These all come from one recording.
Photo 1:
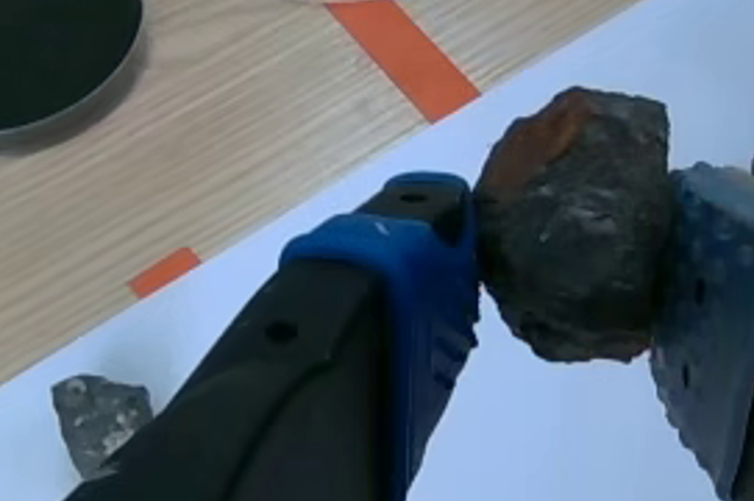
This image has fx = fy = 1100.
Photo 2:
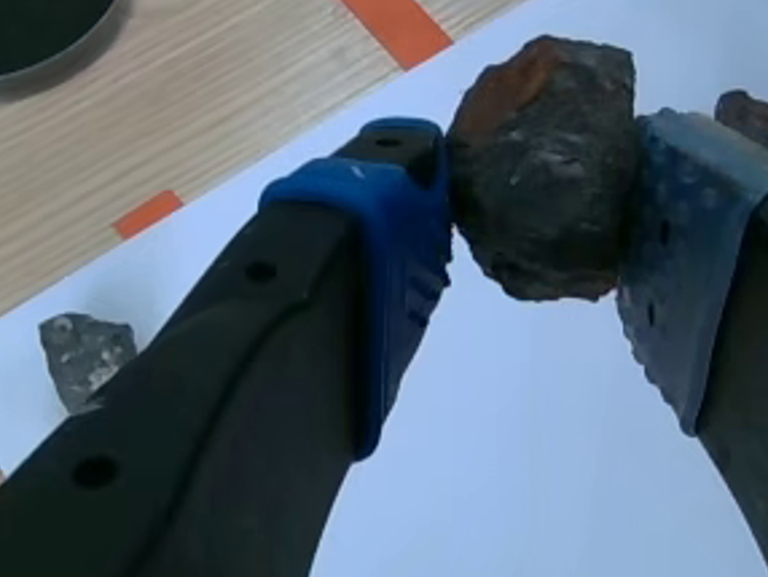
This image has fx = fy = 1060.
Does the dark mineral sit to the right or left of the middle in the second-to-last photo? right
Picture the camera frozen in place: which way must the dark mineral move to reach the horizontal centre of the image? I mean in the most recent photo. left
